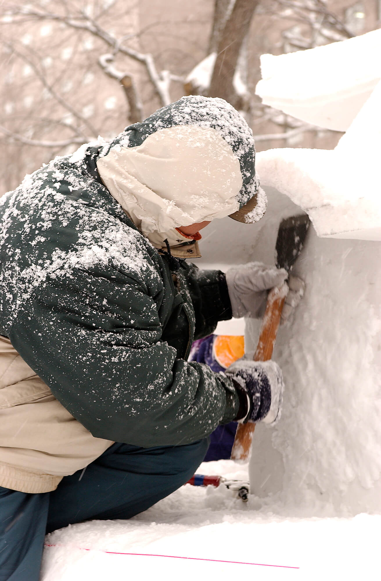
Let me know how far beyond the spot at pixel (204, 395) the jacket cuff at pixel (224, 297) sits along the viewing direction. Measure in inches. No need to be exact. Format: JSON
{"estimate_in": 14}

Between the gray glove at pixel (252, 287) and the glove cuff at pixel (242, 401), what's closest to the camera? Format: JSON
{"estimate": "glove cuff"}

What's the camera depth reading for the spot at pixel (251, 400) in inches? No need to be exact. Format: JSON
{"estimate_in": 47}

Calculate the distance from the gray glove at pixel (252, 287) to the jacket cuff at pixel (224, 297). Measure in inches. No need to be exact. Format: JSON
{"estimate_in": 3}

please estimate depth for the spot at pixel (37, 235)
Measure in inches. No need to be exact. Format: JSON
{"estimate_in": 39}

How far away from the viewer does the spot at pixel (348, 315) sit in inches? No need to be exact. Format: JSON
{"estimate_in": 44}

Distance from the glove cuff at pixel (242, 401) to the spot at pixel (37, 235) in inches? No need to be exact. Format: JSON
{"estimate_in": 18}

